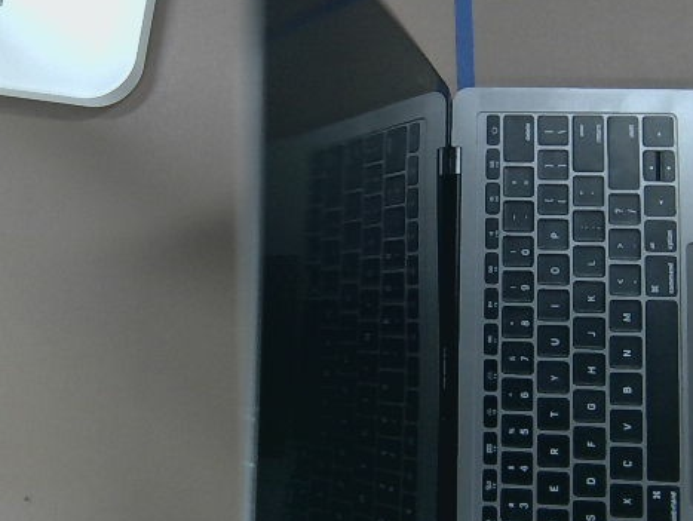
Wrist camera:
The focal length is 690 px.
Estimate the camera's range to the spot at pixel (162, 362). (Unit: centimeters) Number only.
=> 38.2
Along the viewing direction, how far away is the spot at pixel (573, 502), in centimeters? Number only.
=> 35.6
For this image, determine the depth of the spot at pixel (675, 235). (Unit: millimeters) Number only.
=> 371
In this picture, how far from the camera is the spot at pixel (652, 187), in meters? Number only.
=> 0.375
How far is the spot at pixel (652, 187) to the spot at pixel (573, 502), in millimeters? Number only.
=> 172
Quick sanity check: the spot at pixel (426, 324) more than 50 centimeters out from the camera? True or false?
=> False.
